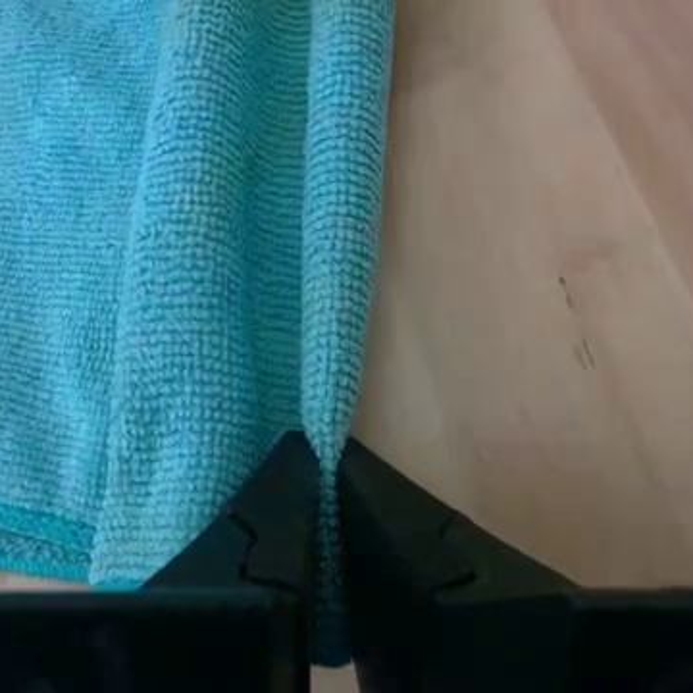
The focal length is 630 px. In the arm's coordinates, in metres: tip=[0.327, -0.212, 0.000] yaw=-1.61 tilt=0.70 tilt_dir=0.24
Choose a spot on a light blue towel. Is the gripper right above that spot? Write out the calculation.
Light blue towel: at (72, 310)
Where the gripper would land: (321, 461)
Gap right in the image: about -0.049 m
Gap up in the image: about 0.031 m
Image right, in the arm's axes = (cos(yaw), sin(yaw)) = (cos(-1.61), sin(-1.61)) = (-0.039, -0.999)
Image up, in the arm's axes = (-sin(yaw), cos(yaw)) = (0.999, -0.039)
Move = gap right * image right + gap up * image up = -0.049 * (-0.039, -0.999) + 0.031 * (0.999, -0.039) = (0.033, 0.048) m
Goal = tip + move = (0.327, -0.212) + (0.033, 0.048) = (0.360, -0.164) m
Distance to move = sqrt(0.033^2 + 0.048^2) = 0.058 m
Lined up (within 0.02 m)? 0.058 >= 0.02, so no
